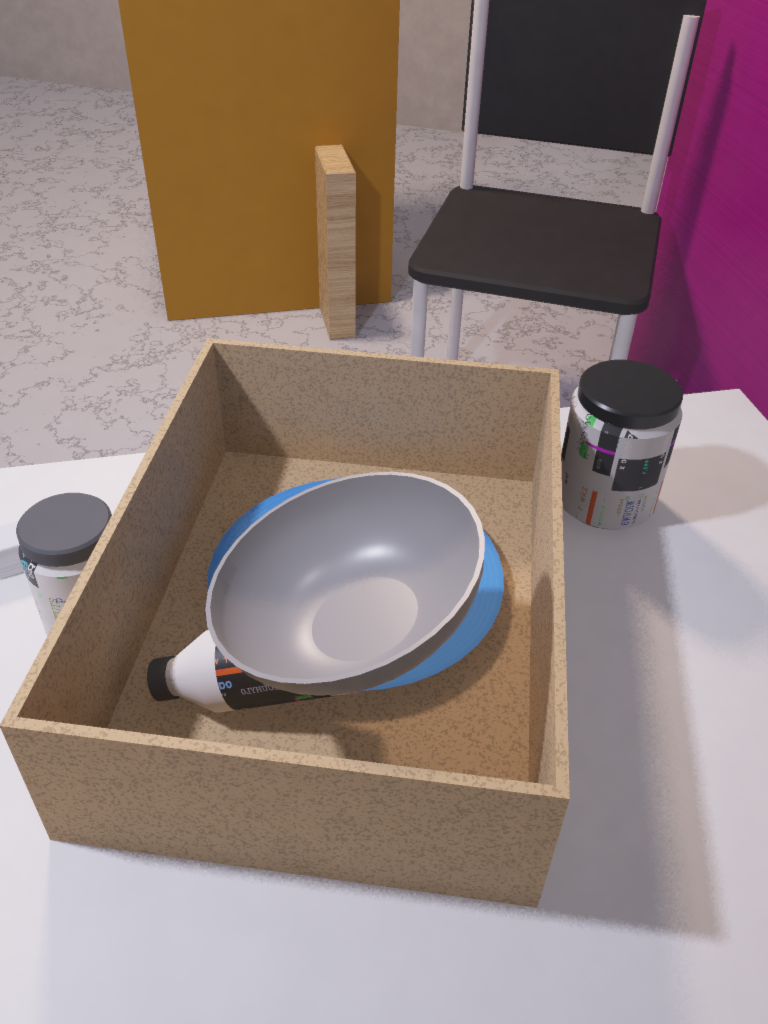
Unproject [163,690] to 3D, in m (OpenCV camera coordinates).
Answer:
(-0.150, 0.121, 0.613)

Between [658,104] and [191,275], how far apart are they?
118.3 cm

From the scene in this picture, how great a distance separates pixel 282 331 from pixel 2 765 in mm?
1864

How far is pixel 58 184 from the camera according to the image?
302.8 cm

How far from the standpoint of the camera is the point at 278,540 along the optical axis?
605 millimetres

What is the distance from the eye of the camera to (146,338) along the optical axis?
230.7cm

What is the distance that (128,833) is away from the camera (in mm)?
539

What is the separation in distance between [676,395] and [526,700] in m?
0.275

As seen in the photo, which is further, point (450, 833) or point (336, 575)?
point (336, 575)

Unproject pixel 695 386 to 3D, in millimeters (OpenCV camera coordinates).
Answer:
(659, -265, 1908)

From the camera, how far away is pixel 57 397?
2103mm

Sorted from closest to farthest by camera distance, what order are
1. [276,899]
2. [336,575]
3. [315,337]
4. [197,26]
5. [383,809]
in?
[383,809] < [276,899] < [336,575] < [197,26] < [315,337]

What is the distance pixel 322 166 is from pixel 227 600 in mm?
1729

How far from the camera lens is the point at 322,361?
76.8 cm

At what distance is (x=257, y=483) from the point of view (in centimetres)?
81.4

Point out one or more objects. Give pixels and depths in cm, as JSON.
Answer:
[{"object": "jar", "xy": [619, 443], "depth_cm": 71.5}]

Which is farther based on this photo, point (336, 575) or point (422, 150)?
point (422, 150)

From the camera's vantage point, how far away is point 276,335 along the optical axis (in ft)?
7.651
